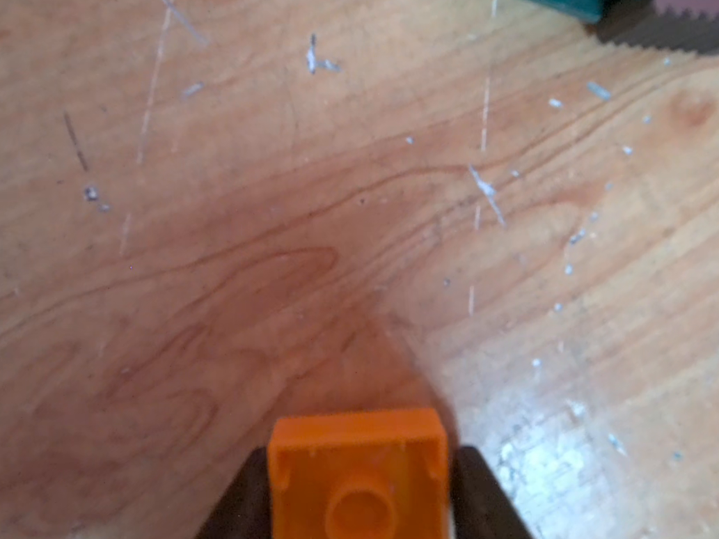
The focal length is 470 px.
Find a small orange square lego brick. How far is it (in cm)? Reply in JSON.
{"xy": [359, 469], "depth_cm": 8.0}
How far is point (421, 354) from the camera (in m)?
0.096
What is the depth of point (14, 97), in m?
0.091
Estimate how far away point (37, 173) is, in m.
0.091
